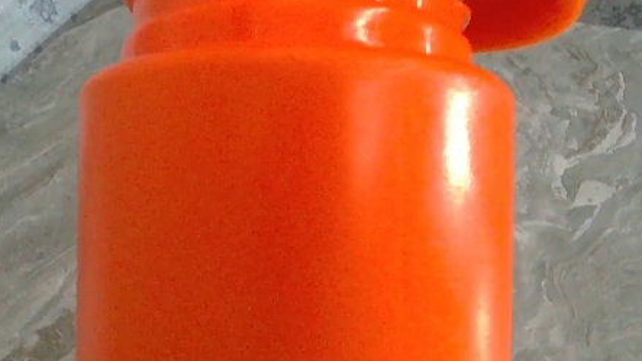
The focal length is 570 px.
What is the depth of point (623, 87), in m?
0.47
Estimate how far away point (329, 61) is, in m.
0.05
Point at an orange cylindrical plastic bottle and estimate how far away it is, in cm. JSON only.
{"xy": [296, 163], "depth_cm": 4.7}
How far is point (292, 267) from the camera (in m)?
0.05
